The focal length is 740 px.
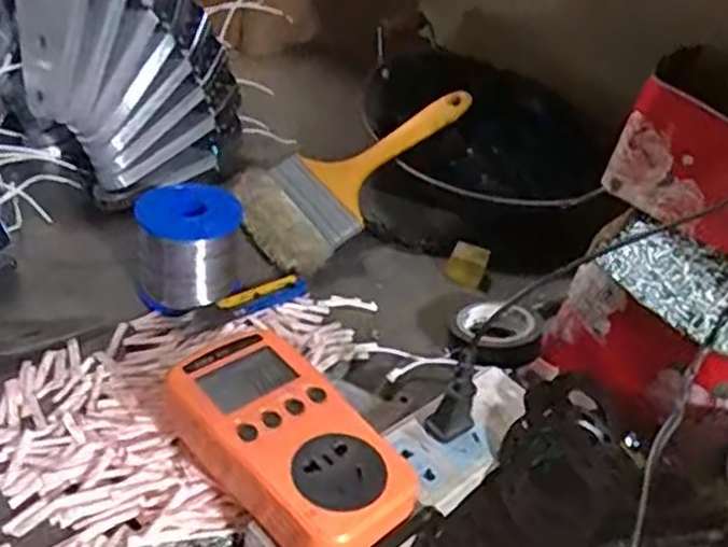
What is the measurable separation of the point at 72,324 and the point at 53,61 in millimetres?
198

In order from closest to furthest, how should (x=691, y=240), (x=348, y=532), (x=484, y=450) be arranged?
(x=348, y=532) < (x=484, y=450) < (x=691, y=240)

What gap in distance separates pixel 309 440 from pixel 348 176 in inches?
10.56

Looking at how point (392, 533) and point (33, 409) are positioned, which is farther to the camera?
point (33, 409)

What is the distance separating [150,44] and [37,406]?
0.271m

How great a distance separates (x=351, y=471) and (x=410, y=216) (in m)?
0.319

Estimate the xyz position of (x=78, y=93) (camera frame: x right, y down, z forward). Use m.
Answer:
(-0.201, -0.127, 0.522)

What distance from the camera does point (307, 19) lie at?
2.959 feet

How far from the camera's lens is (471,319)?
51.1cm

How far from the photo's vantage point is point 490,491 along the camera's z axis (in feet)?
1.223

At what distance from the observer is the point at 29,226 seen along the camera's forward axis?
511 millimetres

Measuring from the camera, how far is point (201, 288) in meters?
0.475

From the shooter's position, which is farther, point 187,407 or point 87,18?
point 87,18

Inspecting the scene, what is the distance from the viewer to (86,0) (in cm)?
50.0

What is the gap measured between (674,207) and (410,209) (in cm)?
20.5

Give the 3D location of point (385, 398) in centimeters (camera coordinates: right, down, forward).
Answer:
(1.3, 7.5, 44.4)

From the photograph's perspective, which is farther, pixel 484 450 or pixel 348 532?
pixel 484 450

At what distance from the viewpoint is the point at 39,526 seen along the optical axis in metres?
0.354

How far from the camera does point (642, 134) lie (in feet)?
1.633

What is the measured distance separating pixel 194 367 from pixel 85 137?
24.5 centimetres

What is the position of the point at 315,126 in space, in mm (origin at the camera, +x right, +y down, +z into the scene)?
(-67, -200, 1008)

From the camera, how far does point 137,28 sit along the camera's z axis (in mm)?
523

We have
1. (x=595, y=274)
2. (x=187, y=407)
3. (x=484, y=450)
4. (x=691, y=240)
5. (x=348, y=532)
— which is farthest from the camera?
(x=691, y=240)
